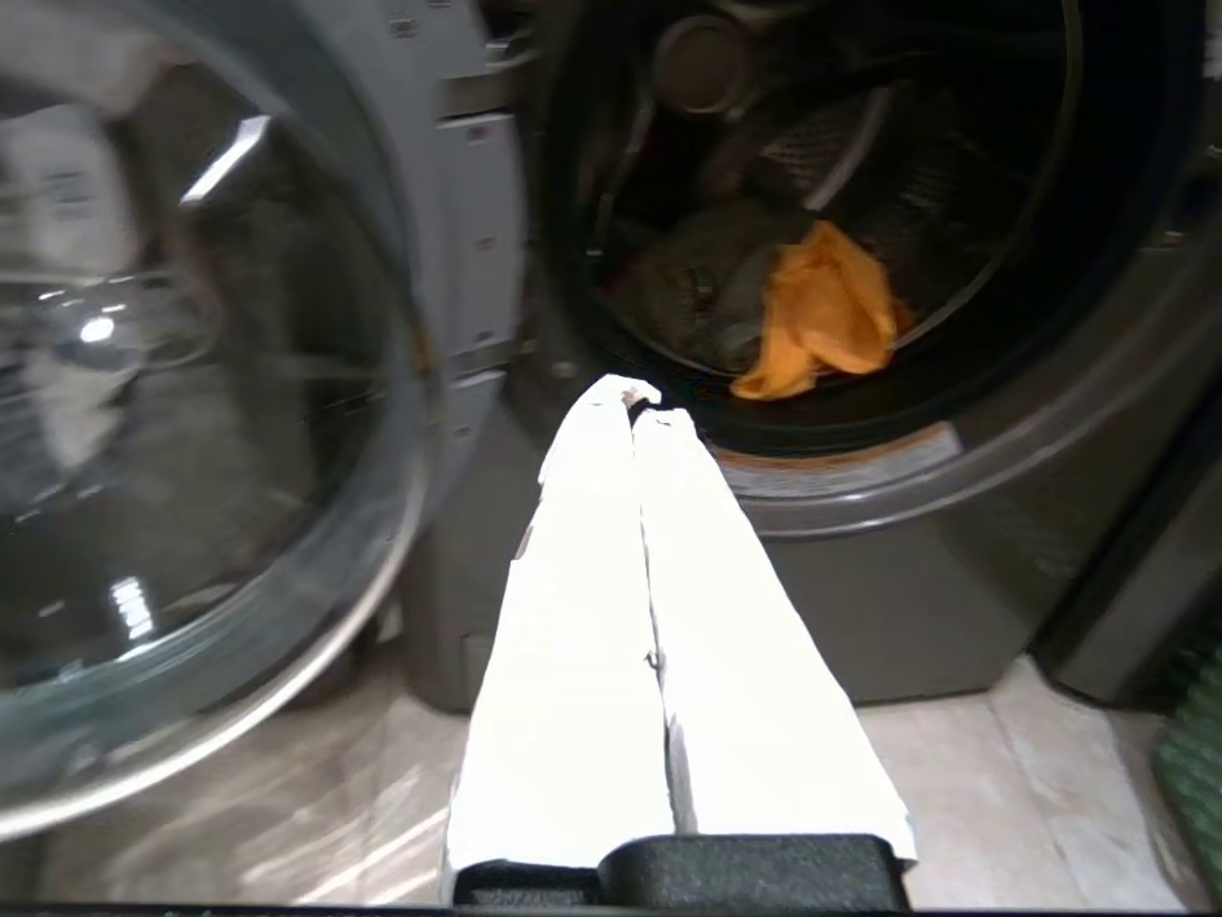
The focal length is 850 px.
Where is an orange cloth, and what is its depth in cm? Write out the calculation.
Location: (823, 312)
Opposite edges: (805, 391), (855, 242)
Apparent span = √((855 - 805)² + (391 - 242)²) = 157 px
Physical span ≈ 13.7 cm
Depth = focal length × physical span / apparent span = 850 × 13.7 / 157 = 74.2 cm
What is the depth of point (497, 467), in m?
0.664
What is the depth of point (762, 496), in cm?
72.3
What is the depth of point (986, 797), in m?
0.861
